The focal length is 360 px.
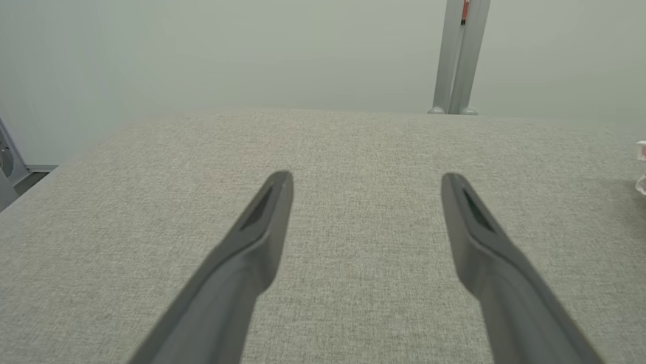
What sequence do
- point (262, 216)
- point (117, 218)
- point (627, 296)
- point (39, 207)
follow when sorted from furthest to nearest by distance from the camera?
point (39, 207) > point (117, 218) > point (627, 296) > point (262, 216)

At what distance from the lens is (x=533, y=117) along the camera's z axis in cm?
72.2

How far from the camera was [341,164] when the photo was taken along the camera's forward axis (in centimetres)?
32.9

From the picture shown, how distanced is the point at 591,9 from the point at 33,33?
3.507 ft

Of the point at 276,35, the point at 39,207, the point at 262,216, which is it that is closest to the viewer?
the point at 262,216

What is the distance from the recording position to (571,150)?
0.34 m

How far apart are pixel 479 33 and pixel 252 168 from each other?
21.50 inches

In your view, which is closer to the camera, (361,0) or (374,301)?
(374,301)

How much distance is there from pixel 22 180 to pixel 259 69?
67.2 cm

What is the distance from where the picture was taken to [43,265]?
0.26 metres

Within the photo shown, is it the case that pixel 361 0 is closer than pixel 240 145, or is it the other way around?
pixel 240 145

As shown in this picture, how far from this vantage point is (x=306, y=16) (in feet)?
2.16

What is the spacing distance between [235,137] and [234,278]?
0.33 metres

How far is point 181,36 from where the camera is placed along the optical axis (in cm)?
70.4

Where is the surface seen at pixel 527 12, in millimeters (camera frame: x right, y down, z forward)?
(374, -310, 611)

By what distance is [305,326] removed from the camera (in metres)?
0.21

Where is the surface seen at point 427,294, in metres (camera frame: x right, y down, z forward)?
(0.063, 0.068, 0.214)

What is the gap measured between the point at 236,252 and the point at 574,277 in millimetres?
230

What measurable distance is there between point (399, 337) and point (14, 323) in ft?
0.74

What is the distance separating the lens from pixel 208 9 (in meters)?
0.67

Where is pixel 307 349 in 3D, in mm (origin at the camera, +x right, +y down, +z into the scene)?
(-8, 89, 196)

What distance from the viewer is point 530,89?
0.69m

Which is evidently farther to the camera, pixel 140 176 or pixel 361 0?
pixel 361 0
